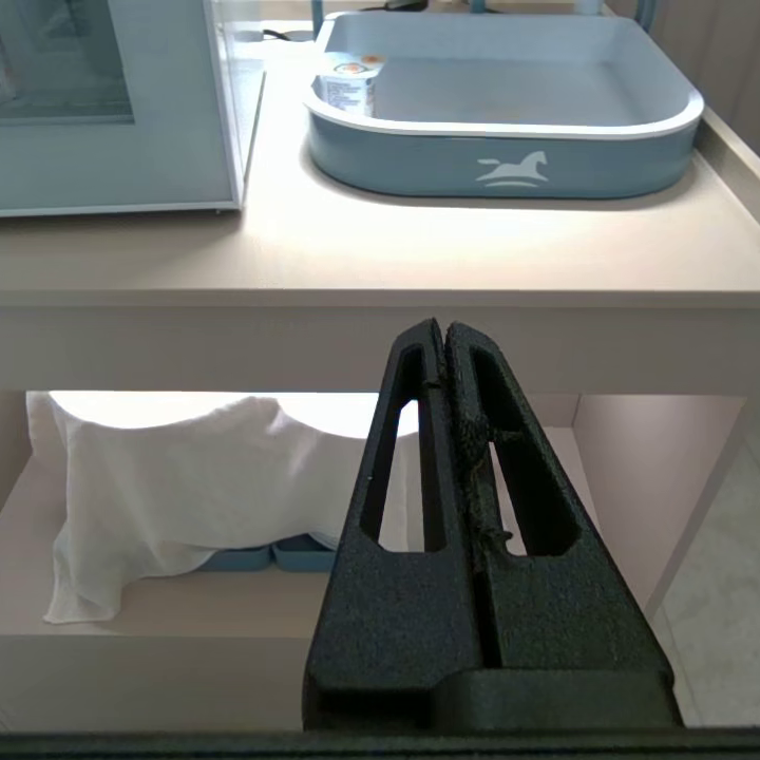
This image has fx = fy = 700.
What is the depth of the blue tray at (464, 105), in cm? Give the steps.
Actual size ≈ 32.5 cm
Edges: (305, 105), (703, 105)
Apparent size = 703 − 305 = 398 px
Distance = focal length × actual size ÷ apparent size = 700 × 32.5 ÷ 398 = 57.2 cm
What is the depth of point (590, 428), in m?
0.959
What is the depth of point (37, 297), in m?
0.466
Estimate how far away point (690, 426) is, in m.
0.645
